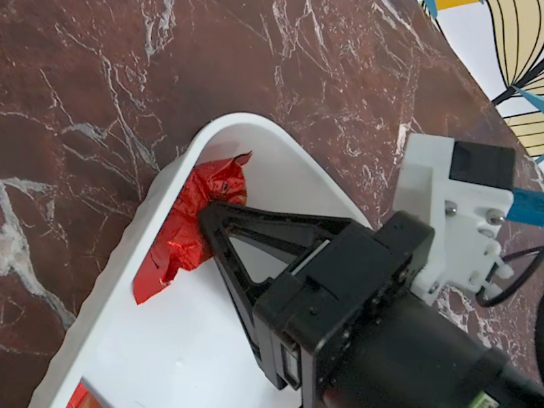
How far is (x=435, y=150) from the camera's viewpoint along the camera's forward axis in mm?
240

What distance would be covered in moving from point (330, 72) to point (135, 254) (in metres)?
0.285

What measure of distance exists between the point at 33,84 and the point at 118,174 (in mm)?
69

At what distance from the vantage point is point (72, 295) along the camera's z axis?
0.761 ft

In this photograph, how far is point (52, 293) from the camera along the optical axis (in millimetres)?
224

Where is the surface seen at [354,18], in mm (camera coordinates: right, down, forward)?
(70, -163, 465)

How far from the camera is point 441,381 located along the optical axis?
0.585ft

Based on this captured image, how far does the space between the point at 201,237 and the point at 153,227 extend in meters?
0.052

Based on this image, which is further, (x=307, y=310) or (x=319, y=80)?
(x=319, y=80)

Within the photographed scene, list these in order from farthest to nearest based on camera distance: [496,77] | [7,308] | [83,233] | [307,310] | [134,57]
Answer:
[496,77] → [134,57] → [83,233] → [7,308] → [307,310]

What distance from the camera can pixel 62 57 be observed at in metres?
0.250

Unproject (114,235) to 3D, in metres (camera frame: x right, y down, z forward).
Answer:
(-0.092, 0.017, 0.256)

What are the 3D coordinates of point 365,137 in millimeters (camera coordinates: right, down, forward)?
(76, -55, 445)

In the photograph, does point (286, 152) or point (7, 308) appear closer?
point (7, 308)

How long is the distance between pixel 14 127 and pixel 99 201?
62 millimetres

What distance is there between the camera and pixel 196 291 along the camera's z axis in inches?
11.33

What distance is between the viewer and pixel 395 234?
191 mm

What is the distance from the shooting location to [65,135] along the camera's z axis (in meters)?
0.243

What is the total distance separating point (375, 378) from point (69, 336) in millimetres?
130

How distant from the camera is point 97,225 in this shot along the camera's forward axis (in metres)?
0.248

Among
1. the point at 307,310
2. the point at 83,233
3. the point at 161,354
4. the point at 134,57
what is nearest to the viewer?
the point at 307,310

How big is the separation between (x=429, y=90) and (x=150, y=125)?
0.345 meters

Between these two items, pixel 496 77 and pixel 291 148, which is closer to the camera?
pixel 291 148
